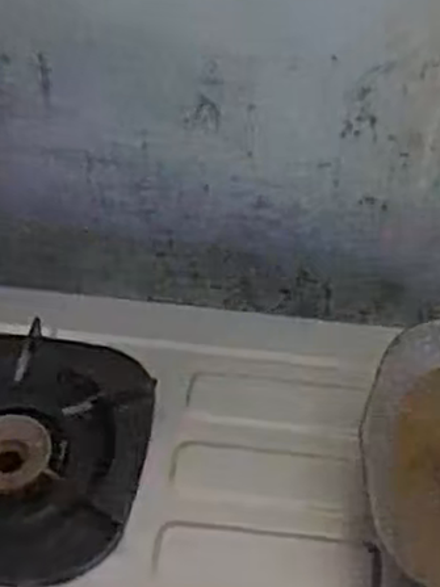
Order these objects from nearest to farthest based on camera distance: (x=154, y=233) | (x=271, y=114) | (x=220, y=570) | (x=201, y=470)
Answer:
(x=220, y=570)
(x=201, y=470)
(x=271, y=114)
(x=154, y=233)

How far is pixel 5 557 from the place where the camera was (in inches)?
24.96

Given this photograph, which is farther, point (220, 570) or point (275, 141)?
point (275, 141)

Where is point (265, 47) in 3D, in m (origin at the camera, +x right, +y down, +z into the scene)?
(0.035, -0.187, 0.693)

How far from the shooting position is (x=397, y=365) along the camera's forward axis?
2.192 feet

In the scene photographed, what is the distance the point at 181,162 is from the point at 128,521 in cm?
31.8

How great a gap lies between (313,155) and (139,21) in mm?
178

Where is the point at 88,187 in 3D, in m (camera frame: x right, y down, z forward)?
(-0.121, -0.097, 0.839)

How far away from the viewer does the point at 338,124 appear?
732 mm

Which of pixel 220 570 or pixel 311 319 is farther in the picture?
pixel 311 319

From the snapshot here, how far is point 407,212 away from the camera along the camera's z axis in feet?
2.565

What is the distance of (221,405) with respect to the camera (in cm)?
71.0

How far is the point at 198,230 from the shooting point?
85.2 cm

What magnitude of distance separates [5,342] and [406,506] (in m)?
0.345

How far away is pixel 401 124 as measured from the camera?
0.718m

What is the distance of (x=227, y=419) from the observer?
701 mm

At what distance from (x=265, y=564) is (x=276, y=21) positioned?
1.285 ft

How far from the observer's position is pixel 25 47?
74.3cm

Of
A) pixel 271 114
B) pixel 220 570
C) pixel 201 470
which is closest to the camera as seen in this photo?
pixel 220 570

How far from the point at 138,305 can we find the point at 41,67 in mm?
266

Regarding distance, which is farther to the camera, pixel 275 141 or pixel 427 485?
pixel 275 141

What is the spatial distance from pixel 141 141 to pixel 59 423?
0.829 ft

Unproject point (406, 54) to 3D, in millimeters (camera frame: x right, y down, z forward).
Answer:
(139, -177, 671)
